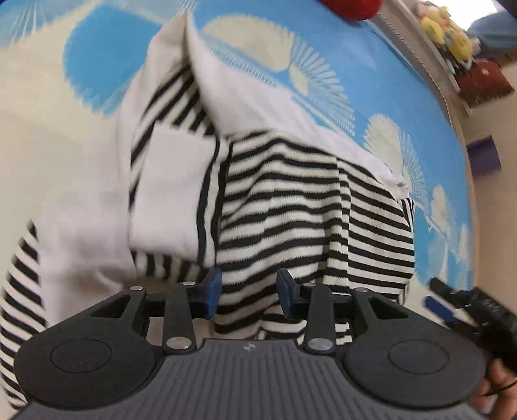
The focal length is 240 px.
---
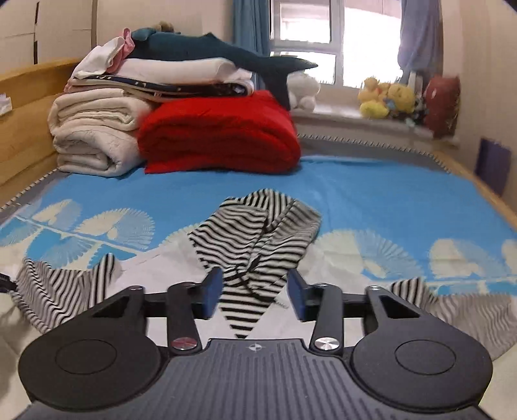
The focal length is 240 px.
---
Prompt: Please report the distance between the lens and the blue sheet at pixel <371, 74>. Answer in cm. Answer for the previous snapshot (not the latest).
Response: about 39.9 cm

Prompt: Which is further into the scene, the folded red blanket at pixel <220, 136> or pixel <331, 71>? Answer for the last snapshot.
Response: pixel <331, 71>

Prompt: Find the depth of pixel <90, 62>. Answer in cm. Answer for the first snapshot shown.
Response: about 14.8 cm

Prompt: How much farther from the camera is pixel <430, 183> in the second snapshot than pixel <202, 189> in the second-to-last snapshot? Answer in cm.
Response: 57.0 cm

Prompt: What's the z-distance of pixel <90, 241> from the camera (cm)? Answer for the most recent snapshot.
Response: about 49.5 cm

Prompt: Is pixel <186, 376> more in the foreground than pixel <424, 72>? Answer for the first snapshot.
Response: yes

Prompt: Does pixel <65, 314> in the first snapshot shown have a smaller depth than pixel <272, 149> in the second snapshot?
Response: yes

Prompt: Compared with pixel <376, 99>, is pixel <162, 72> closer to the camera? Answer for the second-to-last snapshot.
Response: yes

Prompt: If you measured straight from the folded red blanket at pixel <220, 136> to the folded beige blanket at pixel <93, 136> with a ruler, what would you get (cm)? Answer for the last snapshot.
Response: about 50.9 cm

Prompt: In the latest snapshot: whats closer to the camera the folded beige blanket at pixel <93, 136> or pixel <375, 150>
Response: the folded beige blanket at pixel <93, 136>

